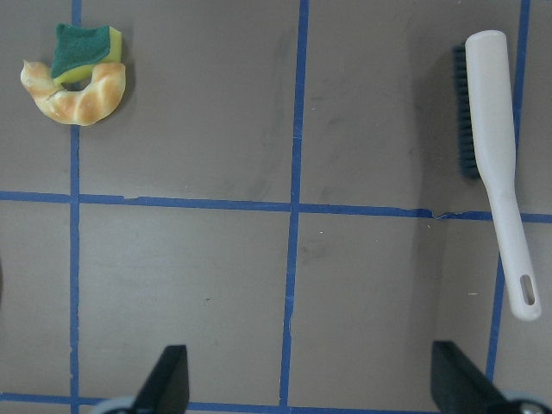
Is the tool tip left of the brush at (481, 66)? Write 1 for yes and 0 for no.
1

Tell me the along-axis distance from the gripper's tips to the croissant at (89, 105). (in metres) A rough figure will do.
Only counting the approach direction, the croissant at (89, 105) is forward of the fingertip plane by 0.26 metres.

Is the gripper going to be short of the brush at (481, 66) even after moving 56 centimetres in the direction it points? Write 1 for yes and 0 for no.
0

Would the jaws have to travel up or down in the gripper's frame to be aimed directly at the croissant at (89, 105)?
For pointing at the croissant at (89, 105), the required vertical shift in gripper coordinates is up.

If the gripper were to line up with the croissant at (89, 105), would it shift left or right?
To reach the croissant at (89, 105), the hand has to go left.

